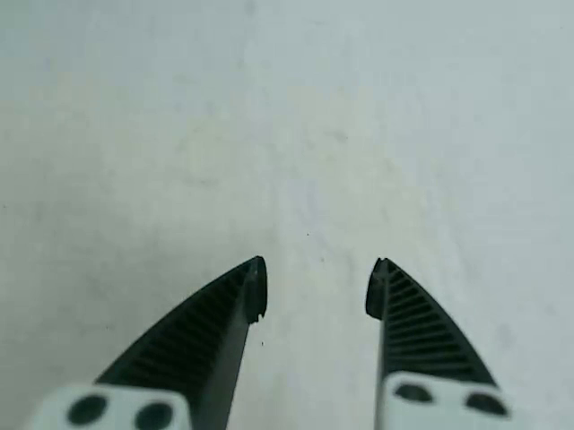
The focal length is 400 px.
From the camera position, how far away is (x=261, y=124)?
0.225 metres

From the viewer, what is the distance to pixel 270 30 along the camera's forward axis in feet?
0.798

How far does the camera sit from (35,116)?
9.04 inches

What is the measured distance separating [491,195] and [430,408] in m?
0.162

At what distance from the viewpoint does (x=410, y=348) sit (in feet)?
0.299

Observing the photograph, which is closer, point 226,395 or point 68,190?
point 226,395

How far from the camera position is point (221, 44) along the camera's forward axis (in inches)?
9.50

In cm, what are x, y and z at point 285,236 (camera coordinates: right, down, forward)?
(-0.5, 1.1, 20.5)

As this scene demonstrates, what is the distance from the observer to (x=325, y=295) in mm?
195

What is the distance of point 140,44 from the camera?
0.795 ft

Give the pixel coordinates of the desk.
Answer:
(287, 107)

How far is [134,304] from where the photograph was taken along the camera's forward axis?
0.196 m

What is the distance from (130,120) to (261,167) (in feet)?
0.261

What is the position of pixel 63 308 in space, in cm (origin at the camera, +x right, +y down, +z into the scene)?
(-11.2, 4.5, 19.6)

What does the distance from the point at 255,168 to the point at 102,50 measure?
0.121 m

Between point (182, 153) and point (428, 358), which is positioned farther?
point (182, 153)

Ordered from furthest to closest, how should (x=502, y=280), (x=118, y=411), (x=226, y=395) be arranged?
1. (x=502, y=280)
2. (x=226, y=395)
3. (x=118, y=411)

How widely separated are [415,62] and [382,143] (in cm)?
5.6
